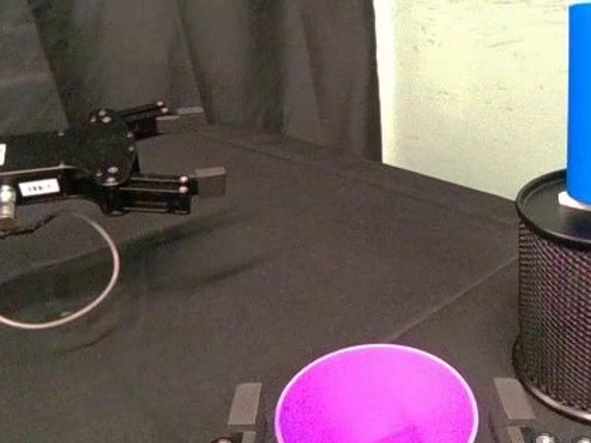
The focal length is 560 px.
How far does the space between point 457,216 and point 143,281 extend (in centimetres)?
26.7

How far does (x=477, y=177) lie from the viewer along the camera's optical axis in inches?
34.87

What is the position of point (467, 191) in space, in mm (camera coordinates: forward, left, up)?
(519, -164, 29)

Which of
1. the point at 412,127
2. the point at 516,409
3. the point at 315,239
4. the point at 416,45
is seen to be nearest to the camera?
the point at 516,409

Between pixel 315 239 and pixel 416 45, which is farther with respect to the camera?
pixel 416 45

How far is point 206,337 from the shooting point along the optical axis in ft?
1.189

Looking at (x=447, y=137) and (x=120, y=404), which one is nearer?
(x=120, y=404)

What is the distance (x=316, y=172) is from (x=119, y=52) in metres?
0.360

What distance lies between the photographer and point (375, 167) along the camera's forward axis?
2.016 feet

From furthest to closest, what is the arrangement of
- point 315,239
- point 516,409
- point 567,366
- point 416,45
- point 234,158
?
1. point 416,45
2. point 234,158
3. point 315,239
4. point 567,366
5. point 516,409

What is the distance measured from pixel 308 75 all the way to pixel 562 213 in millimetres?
728

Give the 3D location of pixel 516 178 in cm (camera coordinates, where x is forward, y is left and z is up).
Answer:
(82.4, -33.8, 6.6)

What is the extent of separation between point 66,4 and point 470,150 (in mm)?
616

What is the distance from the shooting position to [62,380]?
0.342m

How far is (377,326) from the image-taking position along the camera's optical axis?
34.9 centimetres

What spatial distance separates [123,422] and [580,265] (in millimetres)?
241

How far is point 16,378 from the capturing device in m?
0.349

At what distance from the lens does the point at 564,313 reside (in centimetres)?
23.8

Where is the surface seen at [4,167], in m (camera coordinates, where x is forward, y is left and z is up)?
(0.342, 0.172, 0.032)

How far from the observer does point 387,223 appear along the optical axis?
481 millimetres

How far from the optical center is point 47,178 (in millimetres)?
347

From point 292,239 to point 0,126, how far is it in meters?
0.475

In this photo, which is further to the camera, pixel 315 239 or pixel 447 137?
pixel 447 137
